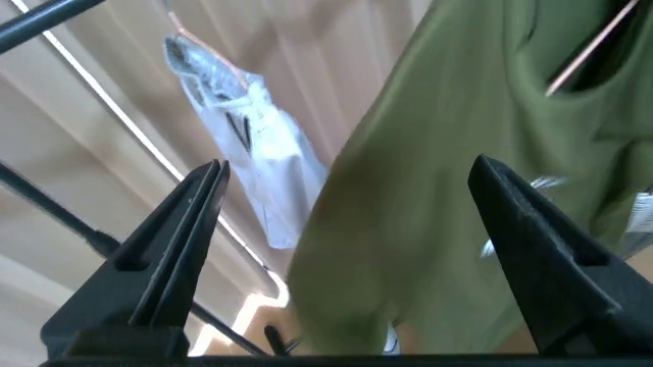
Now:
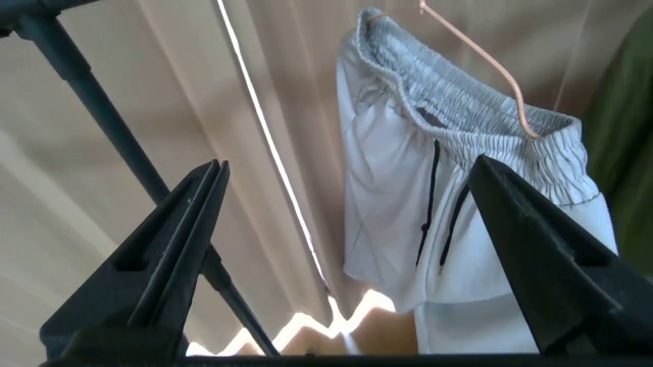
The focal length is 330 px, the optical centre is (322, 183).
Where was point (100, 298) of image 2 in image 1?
on the gripper
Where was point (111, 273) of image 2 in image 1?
on the gripper
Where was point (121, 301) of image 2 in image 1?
on the gripper
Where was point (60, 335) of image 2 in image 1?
on the gripper
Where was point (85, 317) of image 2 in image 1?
on the gripper
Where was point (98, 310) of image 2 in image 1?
on the gripper
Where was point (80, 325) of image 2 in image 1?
on the gripper
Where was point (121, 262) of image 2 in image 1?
on the gripper
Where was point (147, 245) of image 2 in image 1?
on the gripper
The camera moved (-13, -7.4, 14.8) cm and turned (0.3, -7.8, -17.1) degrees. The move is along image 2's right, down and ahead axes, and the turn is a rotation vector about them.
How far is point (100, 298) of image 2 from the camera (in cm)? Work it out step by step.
Match in image 1: it moves with the camera, so can't triangulate
Estimated depth ≈ 8.5 cm
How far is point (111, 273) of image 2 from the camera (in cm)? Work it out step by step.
Match in image 1: it moves with the camera, so can't triangulate
Estimated depth ≈ 9.2 cm
